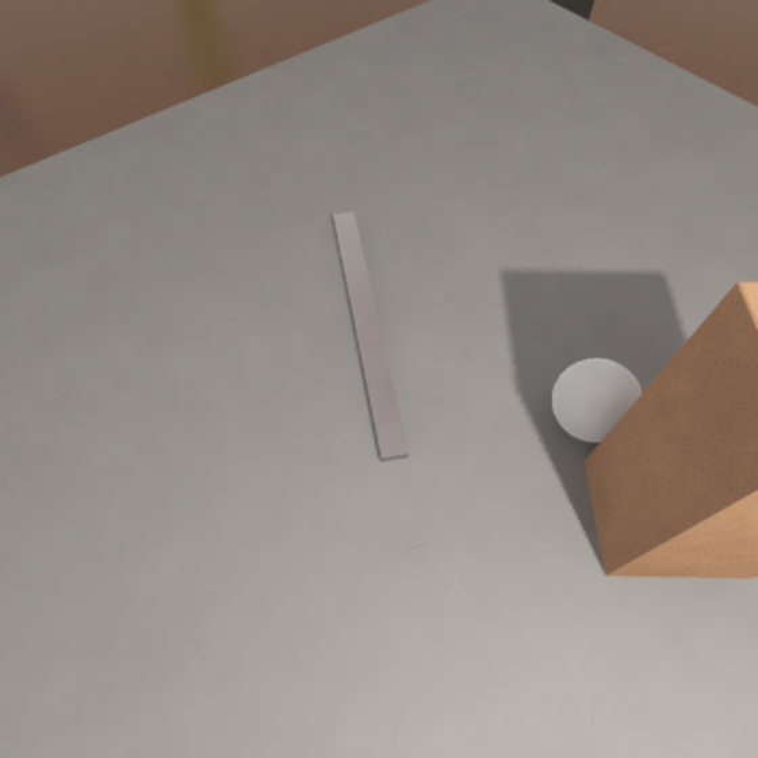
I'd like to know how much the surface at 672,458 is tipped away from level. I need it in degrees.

around 90 degrees

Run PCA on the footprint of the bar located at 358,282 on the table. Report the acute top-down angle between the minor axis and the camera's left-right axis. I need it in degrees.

around 11 degrees

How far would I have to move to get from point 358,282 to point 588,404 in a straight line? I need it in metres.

around 0.206 m

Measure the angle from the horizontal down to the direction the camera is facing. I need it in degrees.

around 59 degrees

